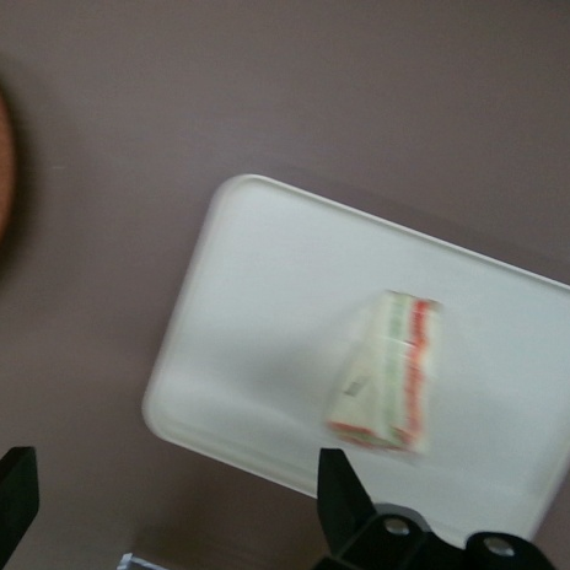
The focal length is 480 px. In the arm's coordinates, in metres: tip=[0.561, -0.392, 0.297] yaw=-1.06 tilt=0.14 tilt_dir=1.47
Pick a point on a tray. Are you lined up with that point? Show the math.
Tray: at (251, 331)
Spot straight below the gripper: (238, 330)
Offset right in the picture ≈ 0.012 m
Offset up in the picture ≈ 0.000 m
Picture right, in the arm's axes = (cos(yaw), sin(yaw)) = (cos(-1.06), sin(-1.06)) = (0.489, -0.872)
Picture up, in the arm's axes = (-sin(yaw), cos(yaw)) = (0.872, 0.489)
Move = offset right * picture right + offset up * picture up = 0.012 * (0.489, -0.872) + 0.000 * (0.872, 0.489) = (0.006, -0.010) m
Target = tip + move = (0.561, -0.392) + (0.006, -0.010) = (0.567, -0.402) m
Distance to move = sqrt(0.006^2 + (-0.010)^2) = 0.012 m
Lined up (within 0.02 m)? 0.012 < 0.02, so yes
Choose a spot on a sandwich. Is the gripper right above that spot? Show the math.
Sandwich: at (393, 388)
Spot straight below the gripper: (238, 330)
Offset right in the picture ≈ 0.128 m
Offset up in the picture ≈ -0.038 m
Picture right, in the arm's axes = (cos(yaw), sin(yaw)) = (cos(-1.06), sin(-1.06)) = (0.489, -0.872)
Picture up, in the arm's axes = (-sin(yaw), cos(yaw)) = (0.872, 0.489)
Move = offset right * picture right + offset up * picture up = 0.128 * (0.489, -0.872) + (-0.038) * (0.872, 0.489) = (0.029, -0.130) m
Target = tip + move = (0.561, -0.392) + (0.029, -0.130) = (0.590, -0.522) m
Distance to move = sqrt(0.029^2 + (-0.130)^2) = 0.133 m
Lined up (within 0.02 m)? 0.133 >= 0.02, so no
